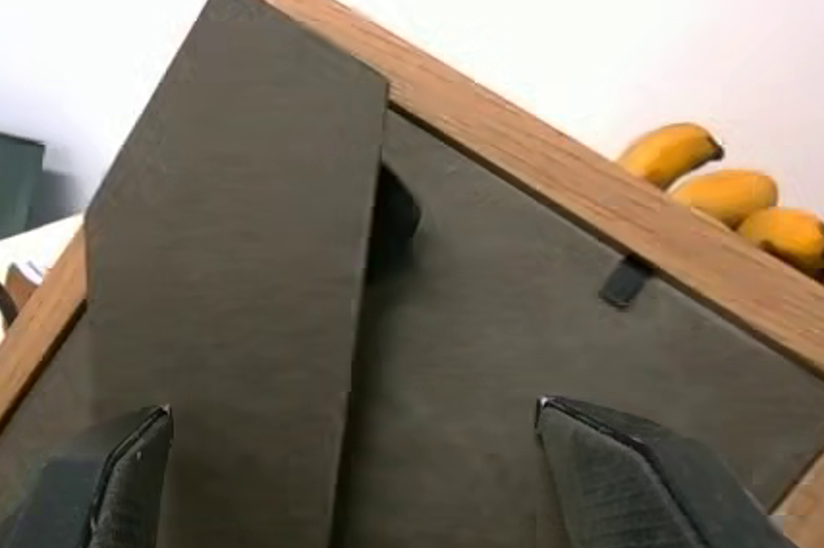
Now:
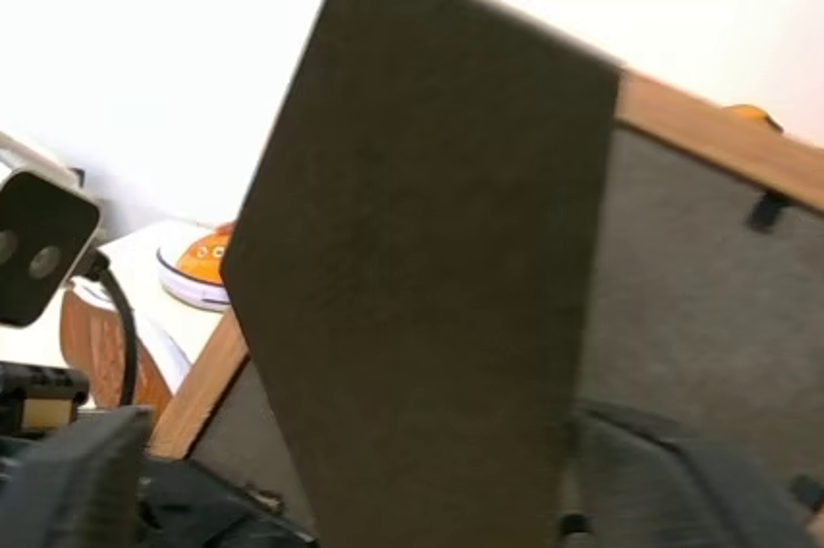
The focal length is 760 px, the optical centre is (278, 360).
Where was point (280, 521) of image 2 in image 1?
hidden
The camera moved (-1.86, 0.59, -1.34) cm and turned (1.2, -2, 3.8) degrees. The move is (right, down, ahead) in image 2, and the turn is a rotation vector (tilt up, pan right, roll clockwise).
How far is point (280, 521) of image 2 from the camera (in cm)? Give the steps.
Same point in image 1: hidden, so can't triangulate
Depth by eye ≈ 16.0 cm
